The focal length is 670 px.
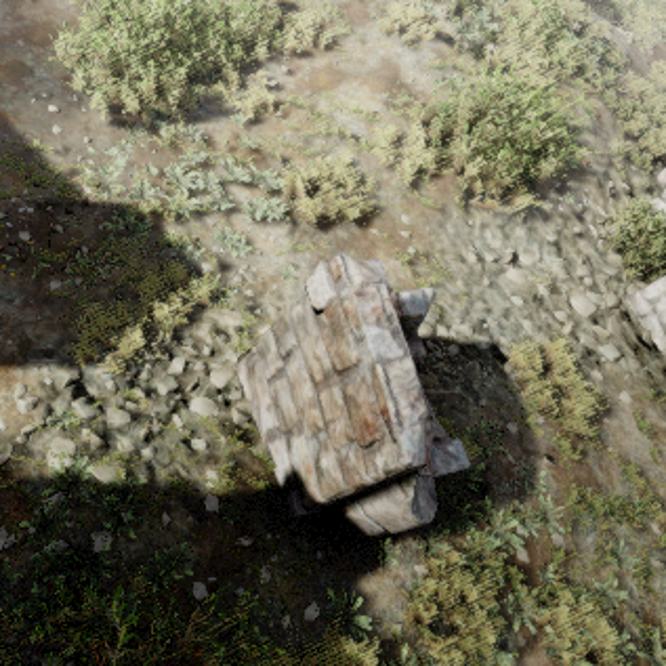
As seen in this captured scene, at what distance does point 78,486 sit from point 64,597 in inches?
35.0

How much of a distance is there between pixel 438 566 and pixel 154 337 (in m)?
2.86

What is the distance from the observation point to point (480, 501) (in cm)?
585

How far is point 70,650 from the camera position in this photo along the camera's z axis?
162 inches

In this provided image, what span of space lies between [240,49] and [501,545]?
6.00 m

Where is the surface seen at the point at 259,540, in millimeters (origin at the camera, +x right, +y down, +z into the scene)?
(-554, 1459, 5002)

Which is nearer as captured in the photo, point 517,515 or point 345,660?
point 345,660

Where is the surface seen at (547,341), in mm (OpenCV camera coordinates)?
(2056, 39, 6921)

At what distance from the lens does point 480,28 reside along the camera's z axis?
29.6ft

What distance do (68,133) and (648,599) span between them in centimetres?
669

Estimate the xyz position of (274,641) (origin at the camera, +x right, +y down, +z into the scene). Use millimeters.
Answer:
(-416, 1989, 4669)

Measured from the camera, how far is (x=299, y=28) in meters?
8.40

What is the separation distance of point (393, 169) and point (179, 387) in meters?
3.63

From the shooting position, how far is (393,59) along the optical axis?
27.6ft

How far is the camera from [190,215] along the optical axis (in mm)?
6512

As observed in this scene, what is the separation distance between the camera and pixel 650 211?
807 cm

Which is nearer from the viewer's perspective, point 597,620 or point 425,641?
point 425,641

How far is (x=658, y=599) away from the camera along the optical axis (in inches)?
236

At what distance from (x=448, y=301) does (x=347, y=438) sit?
2.99 metres

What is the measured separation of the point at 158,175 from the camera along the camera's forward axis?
678 cm

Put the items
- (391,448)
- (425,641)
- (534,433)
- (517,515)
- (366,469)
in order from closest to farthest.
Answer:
(391,448), (366,469), (425,641), (517,515), (534,433)

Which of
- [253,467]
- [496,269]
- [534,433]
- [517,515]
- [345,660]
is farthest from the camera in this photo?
[496,269]
